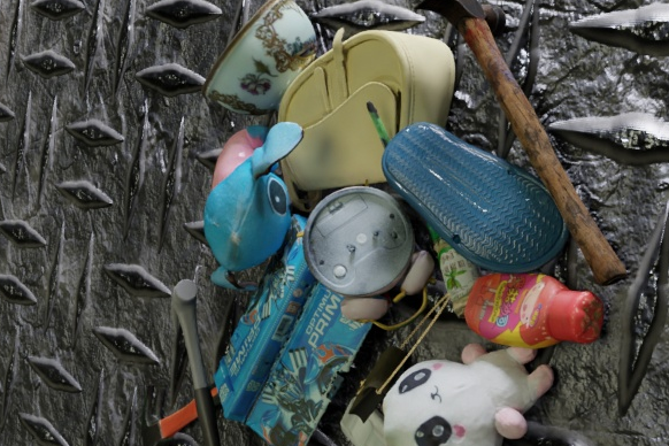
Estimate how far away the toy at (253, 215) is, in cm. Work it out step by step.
Endpoints: (255, 127), (234, 288)
Real size ~ 18.6 cm
Apparent size = sqrt((255 - 234)**2 + (288 - 127)**2) = 162 px
Focal length ~ 1050 px
Depth = focal length * real size / apparent size = 1050 * 18.6 / 162 = 120.6 cm
